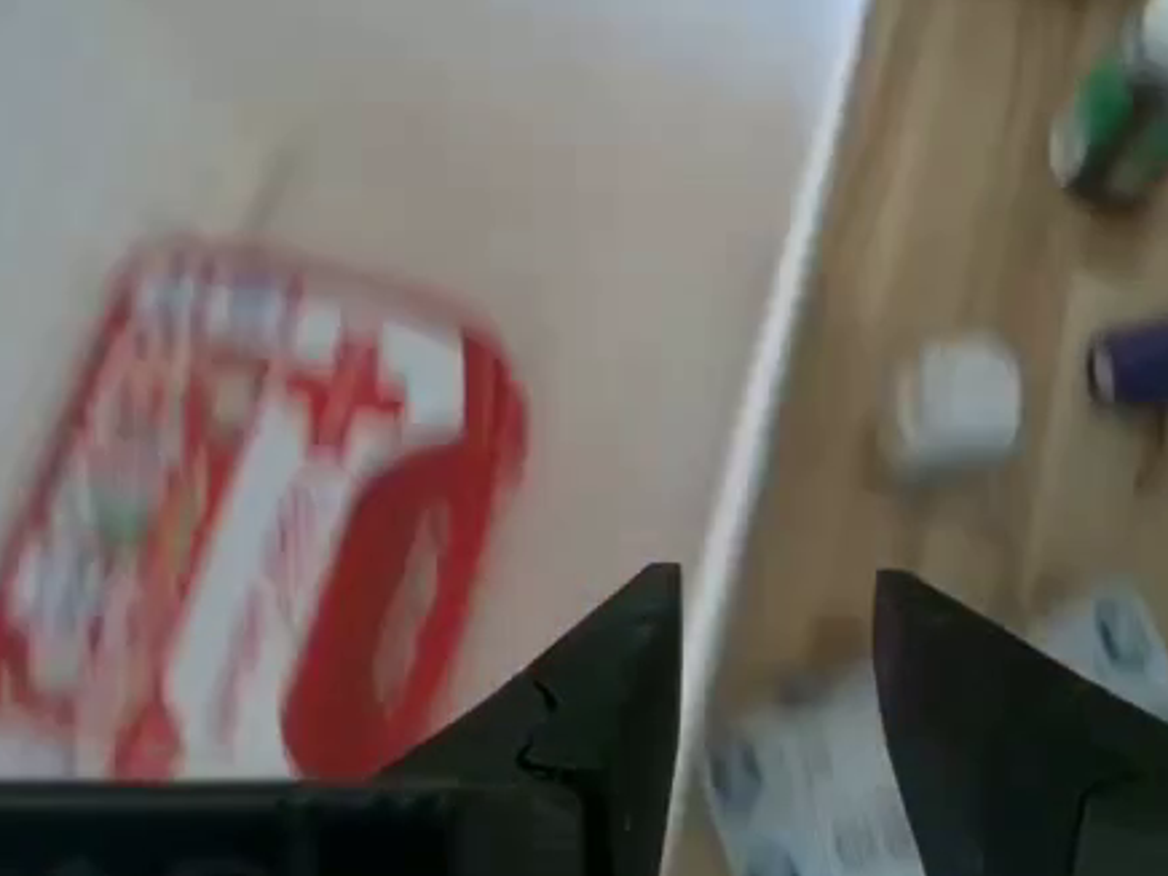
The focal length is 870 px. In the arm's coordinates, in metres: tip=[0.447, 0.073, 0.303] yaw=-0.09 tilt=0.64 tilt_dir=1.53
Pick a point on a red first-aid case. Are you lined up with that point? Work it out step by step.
Red first-aid case: at (250, 577)
Going straight down, the gripper lands at: (764, 692)
Error right in the picture: about -0.190 m
Error up in the picture: about 0.039 m
Picture right, in the arm's axes = (cos(yaw), sin(yaw)) = (cos(-0.09), sin(-0.09)) = (0.996, -0.090)
Picture up, in the arm's axes = (-sin(yaw), cos(yaw)) = (0.090, 0.996)
Move = error right * picture right + error up * picture up = -0.190 * (0.996, -0.090) + 0.039 * (0.090, 0.996) = (-0.186, 0.056) m
Target = tip + move = (0.447, 0.073) + (-0.186, 0.056) = (0.261, 0.129) m
Length of the move = sqrt((-0.186)^2 + 0.056^2) = 0.194 m
Lined up (within 0.02 m)? 0.194 >= 0.02, so no
